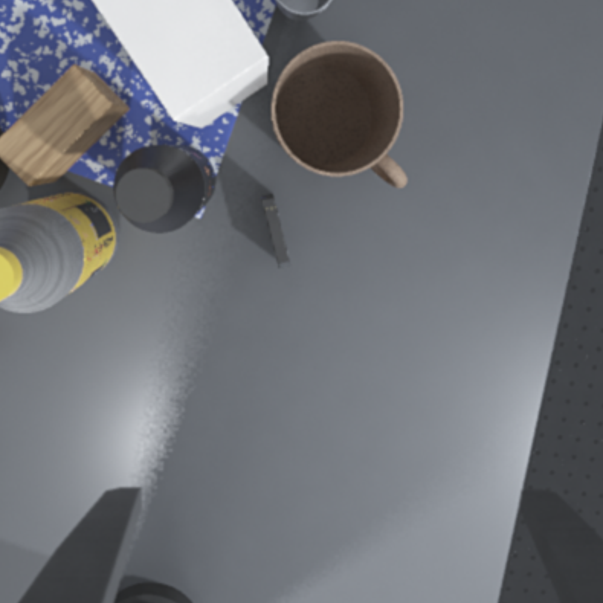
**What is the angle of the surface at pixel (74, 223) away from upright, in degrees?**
0°

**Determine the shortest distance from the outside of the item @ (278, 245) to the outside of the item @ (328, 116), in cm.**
3.2 cm

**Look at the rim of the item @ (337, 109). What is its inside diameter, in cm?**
8.2 cm

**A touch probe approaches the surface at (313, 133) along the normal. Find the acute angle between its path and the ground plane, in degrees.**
90°

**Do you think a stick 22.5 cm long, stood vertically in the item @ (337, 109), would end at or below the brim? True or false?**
false

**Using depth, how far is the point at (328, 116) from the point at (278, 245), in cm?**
11.2 cm

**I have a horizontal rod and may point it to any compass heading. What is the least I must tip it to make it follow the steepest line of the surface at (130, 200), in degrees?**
0°

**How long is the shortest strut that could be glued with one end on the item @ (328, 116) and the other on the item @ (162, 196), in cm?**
5.5 cm

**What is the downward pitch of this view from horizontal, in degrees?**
76°

